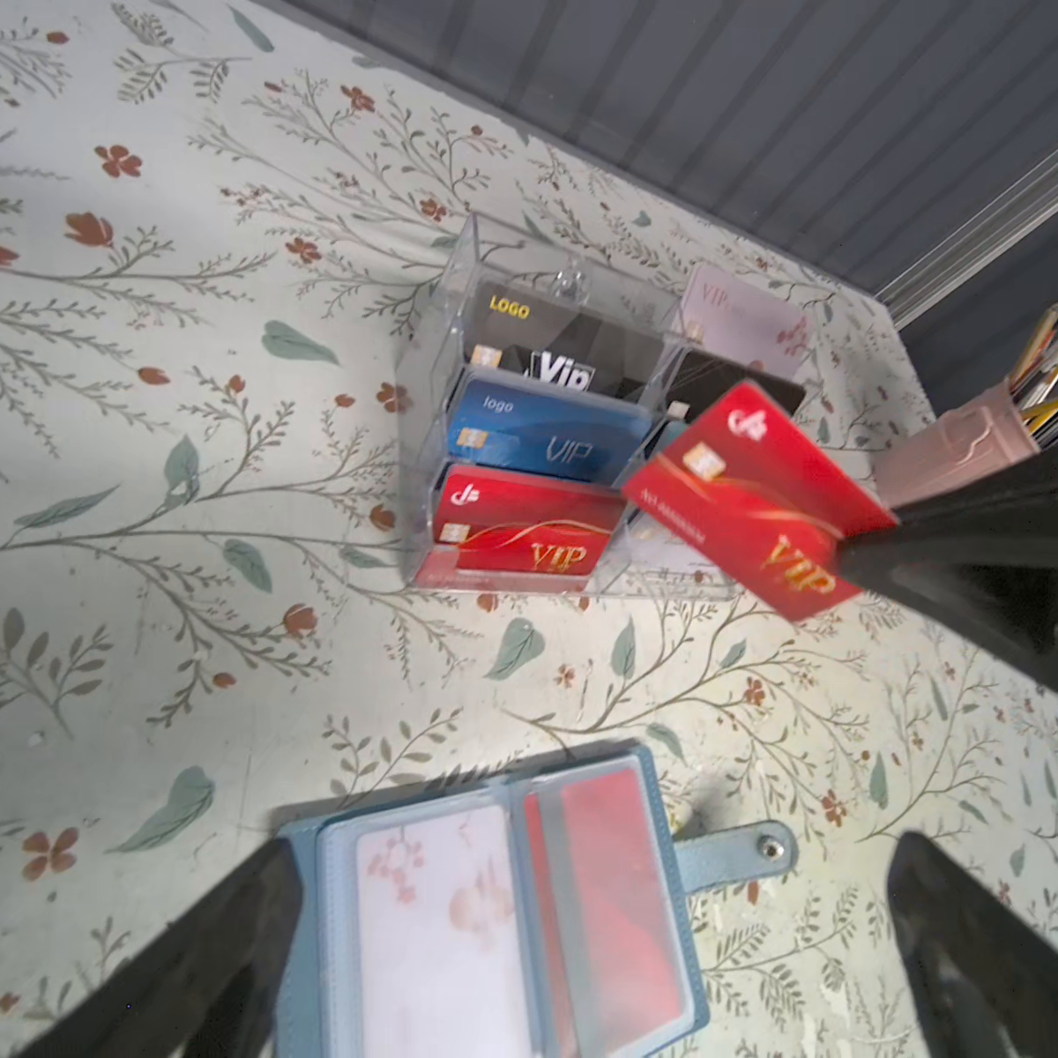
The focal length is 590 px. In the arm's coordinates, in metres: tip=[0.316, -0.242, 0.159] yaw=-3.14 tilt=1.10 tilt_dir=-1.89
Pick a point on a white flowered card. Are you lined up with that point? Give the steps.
White flowered card: at (442, 915)
Spot straight below the gripper: (363, 895)
Error right in the image ≈ 0.027 m
Error up in the image ≈ -0.005 m
Image right, in the arm's axes = (cos(yaw), sin(yaw)) = (cos(-3.14), sin(-3.14)) = (-1.000, -0.002)
Image up, in the arm's axes = (-sin(yaw), cos(yaw)) = (0.002, -1.000)
Move = error right × image right + error up × image up = 0.027 × (-1.000, -0.002) + (-0.005) × (0.002, -1.000) = (-0.027, 0.005) m
Target = tip + move = (0.316, -0.242) + (-0.027, 0.005) = (0.289, -0.237) m
Length of the move = √((-0.027)² + 0.005²) = 0.027 m
Lined up (within 0.02 m)? 0.027 ≥ 0.02, so no
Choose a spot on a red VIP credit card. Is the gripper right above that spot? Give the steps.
Red VIP credit card: at (752, 499)
Spot straight below the gripper: (363, 895)
Error right in the image ≈ 0.066 m
Error up in the image ≈ 0.096 m
Image right, in the arm's axes = (cos(yaw), sin(yaw)) = (cos(-3.14), sin(-3.14)) = (-1.000, -0.002)
Image up, in the arm's axes = (-sin(yaw), cos(yaw)) = (0.002, -1.000)
Move = error right × image right + error up × image up = 0.066 × (-1.000, -0.002) + 0.096 × (0.002, -1.000) = (-0.066, -0.096) m
Target = tip + move = (0.316, -0.242) + (-0.066, -0.096) = (0.250, -0.338) m
Length of the move = √((-0.066)² + (-0.096)²) = 0.116 m
Lined up (within 0.02 m)? 0.116 ≥ 0.02, so no
